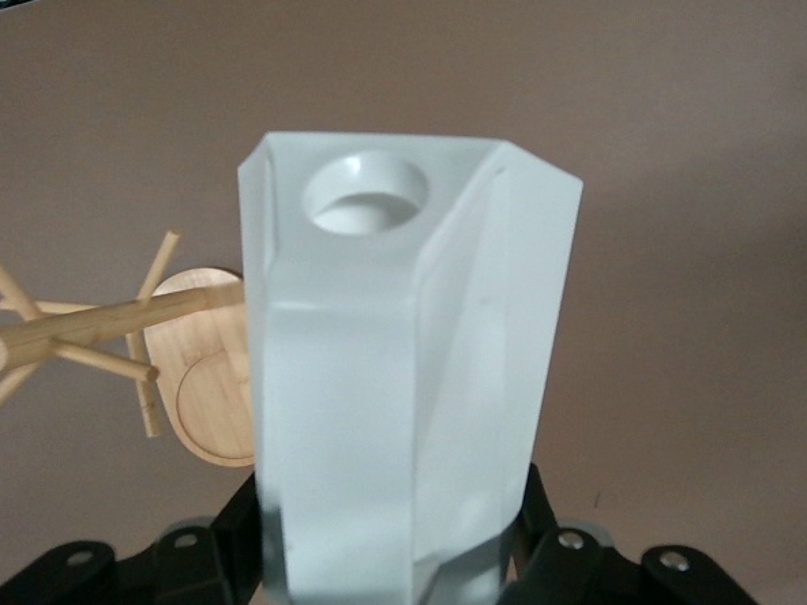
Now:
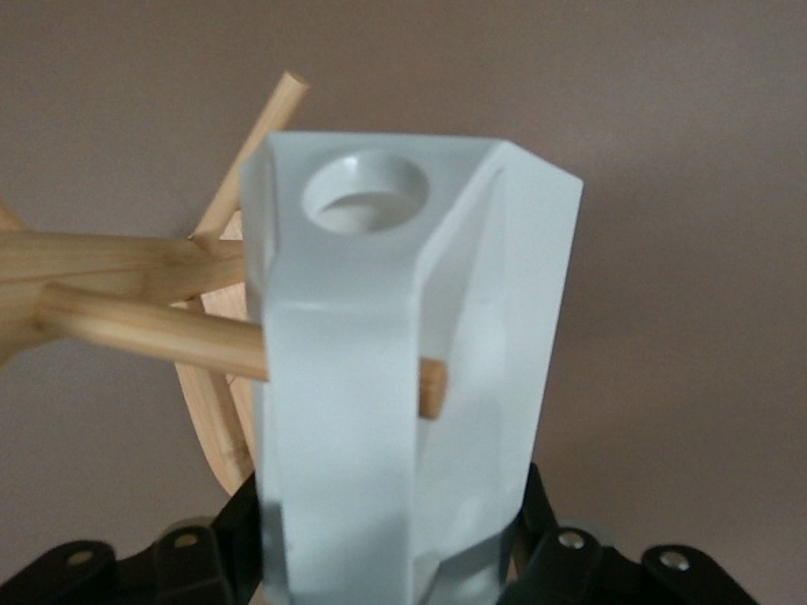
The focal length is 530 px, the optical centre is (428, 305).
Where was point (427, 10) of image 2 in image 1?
hidden
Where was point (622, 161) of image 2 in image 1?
hidden
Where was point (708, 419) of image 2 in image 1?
hidden
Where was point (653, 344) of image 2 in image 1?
hidden
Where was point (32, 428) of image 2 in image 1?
[69, 400]
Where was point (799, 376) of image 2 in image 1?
[578, 379]
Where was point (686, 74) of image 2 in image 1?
hidden
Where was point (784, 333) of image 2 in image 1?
[565, 349]
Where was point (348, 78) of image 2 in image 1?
hidden
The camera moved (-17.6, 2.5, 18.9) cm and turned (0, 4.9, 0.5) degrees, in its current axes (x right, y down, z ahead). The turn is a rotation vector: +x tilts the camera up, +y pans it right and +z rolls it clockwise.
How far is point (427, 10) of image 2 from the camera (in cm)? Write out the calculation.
Same point in image 1: hidden, so can't triangulate
Depth by eye: about 34.8 cm
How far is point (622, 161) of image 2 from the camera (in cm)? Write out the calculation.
Same point in image 1: hidden, so can't triangulate
Depth by eye: about 37.6 cm
